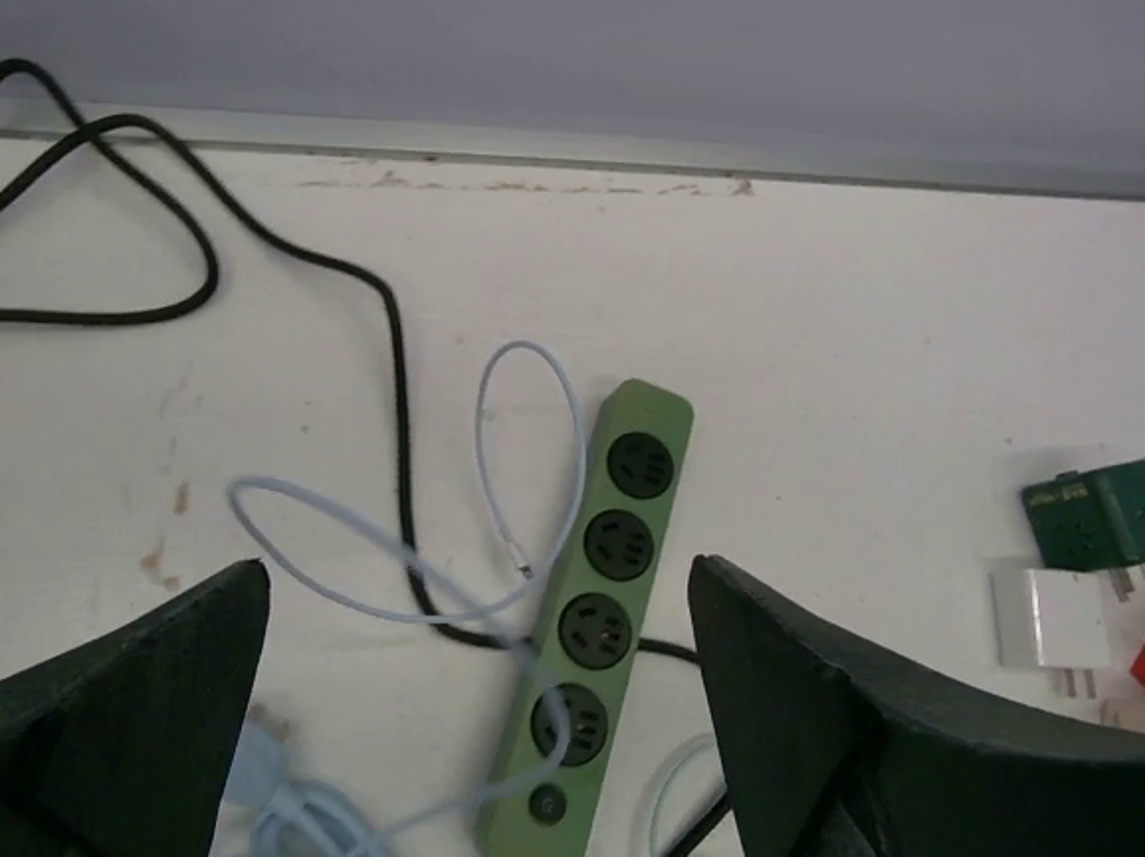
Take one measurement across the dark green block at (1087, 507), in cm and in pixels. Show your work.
Actual size ≈ 5.9 cm
Edge pixels: (1081, 472), (1098, 571)
Size in pixels = √((1098 − 1081)² + (571 − 472)²) = 100 px
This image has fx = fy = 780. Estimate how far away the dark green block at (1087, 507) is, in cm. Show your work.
Distance from the camera = focal length × actual size / size in pixels = 780 × 5.9 / 100 = 46.0 cm
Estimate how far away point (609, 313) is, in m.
0.461
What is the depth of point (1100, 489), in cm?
44.0
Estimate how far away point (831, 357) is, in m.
0.488
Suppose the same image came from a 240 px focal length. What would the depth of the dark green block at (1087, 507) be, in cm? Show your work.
Distance from the camera = focal length × actual size / size in pixels = 240 × 5.9 / 100 = 14.2 cm
